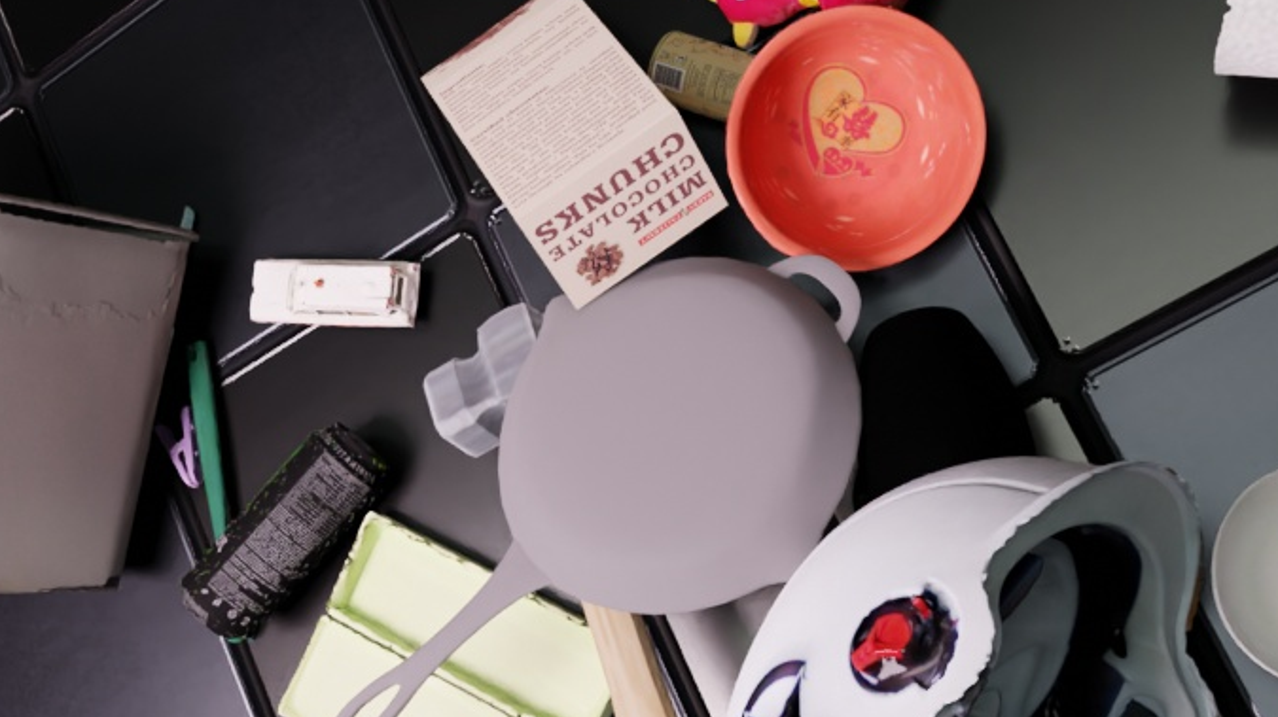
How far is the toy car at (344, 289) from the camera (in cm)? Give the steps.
Edge pixels: (251, 292), (418, 294)
Actual size parallel to the image plane ~ 9.9 cm
Apparent size = sqrt((418 - 251)**2 + (294 - 292)**2) = 167 px
Focal length ~ 1740 px
Distance = focal length * actual size / apparent size = 1740 * 9.9 / 167 = 103.1 cm
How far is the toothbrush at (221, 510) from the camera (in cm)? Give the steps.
Edge pixels: (189, 347), (237, 640)
Actual size parallel to the image plane ~ 18.2 cm
Apparent size = sqrt((237 - 189)**2 + (640 - 347)**2) = 297 px
Distance = focal length * actual size / apparent size = 1740 * 18.2 / 297 = 106.6 cm
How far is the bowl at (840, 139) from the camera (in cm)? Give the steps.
Edge pixels: (855, 6), (855, 271)
Actual size parallel to the image plane ~ 13.6 cm
Apparent size = 271 - 6 = 265 px
Distance = focal length * actual size / apparent size = 1740 * 13.6 / 265 = 89.3 cm
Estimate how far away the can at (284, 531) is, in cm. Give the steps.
Edge pixels: (368, 444), (205, 625)
Actual size parallel to the image plane ~ 14.1 cm
Apparent size = sqrt((368 - 205)**2 + (625 - 444)**2) = 244 px
Distance = focal length * actual size / apparent size = 1740 * 14.1 / 244 = 100.5 cm
